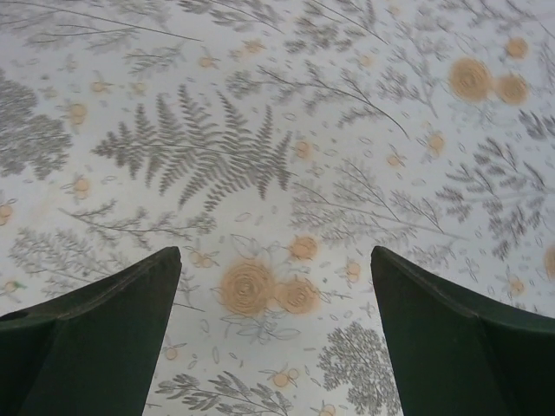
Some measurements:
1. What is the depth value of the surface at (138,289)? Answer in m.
around 0.105 meters
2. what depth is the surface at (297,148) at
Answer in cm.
around 28.3 centimeters
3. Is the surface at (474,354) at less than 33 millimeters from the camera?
nope
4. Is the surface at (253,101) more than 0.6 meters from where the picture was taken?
nope
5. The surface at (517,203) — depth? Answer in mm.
around 297 millimeters
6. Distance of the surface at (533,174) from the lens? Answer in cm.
around 30.0 centimeters
